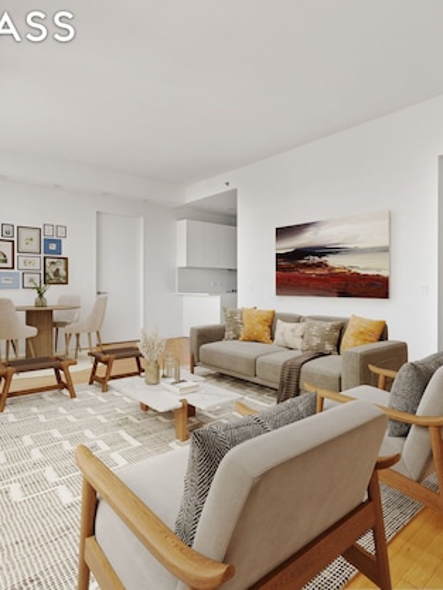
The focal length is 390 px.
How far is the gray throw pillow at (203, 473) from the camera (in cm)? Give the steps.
Opposite edges: (255, 415), (176, 535)
Actual size ≈ 34.5 cm
Apparent size = √((255 − 176)² + (535 − 415)²) = 144 px
Depth = focal length × actual size ÷ apparent size = 390 × 34.5 ÷ 144 = 93.4 cm
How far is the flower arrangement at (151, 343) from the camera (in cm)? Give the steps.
Opposite edges: (152, 329), (152, 361)
Actual size ≈ 25.8 cm
Apparent size = 361 − 329 = 32 px
Depth = focal length × actual size ÷ apparent size = 390 × 25.8 ÷ 32 = 314.4 cm
